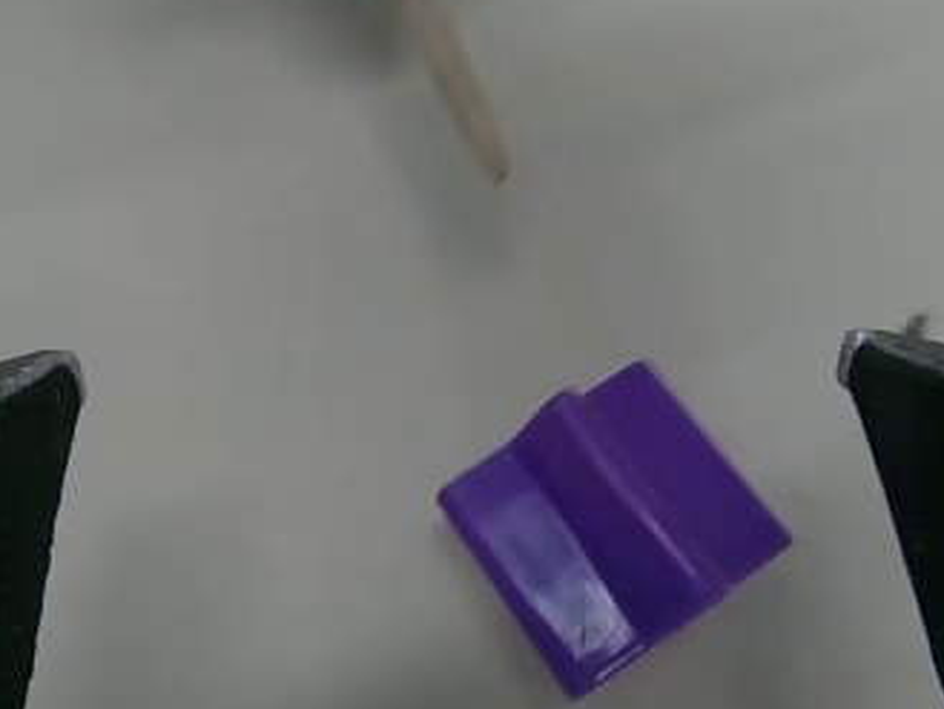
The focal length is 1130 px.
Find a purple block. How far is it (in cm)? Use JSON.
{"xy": [615, 526], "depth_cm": 12.7}
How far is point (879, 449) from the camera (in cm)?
9.8
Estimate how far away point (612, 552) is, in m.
0.13
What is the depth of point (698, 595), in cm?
11.9
